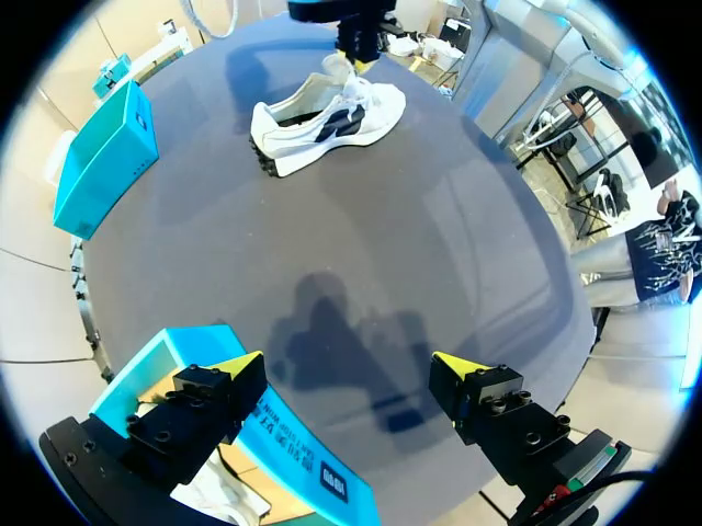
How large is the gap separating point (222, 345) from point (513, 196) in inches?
22.43

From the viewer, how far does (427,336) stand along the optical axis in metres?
0.315

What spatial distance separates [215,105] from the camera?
0.371 m

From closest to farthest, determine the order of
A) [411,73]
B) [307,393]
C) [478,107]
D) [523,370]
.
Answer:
[307,393] < [523,370] < [411,73] < [478,107]

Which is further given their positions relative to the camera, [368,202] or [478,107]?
[478,107]

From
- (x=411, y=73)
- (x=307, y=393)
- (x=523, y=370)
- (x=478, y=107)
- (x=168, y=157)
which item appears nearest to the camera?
(x=307, y=393)

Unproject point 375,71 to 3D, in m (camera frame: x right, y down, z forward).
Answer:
(0.065, -0.486, 0.417)

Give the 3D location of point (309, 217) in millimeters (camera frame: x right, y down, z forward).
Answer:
(-58, -75, 335)

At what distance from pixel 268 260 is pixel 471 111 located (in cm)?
84.7

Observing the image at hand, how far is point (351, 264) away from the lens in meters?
0.326

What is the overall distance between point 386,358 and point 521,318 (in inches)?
10.45

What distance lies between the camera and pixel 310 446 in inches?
9.52

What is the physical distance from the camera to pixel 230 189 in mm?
335

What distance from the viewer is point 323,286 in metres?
0.318

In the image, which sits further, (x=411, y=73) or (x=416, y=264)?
(x=411, y=73)

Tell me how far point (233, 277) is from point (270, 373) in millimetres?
148

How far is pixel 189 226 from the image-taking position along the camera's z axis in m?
0.319

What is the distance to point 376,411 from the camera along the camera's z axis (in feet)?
0.951

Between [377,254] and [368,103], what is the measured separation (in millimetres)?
252

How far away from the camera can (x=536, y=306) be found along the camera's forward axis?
0.338 m

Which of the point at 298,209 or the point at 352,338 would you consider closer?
the point at 352,338

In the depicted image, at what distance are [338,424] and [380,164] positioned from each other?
415 mm

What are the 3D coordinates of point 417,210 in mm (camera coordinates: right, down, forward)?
(108, -91, 350)
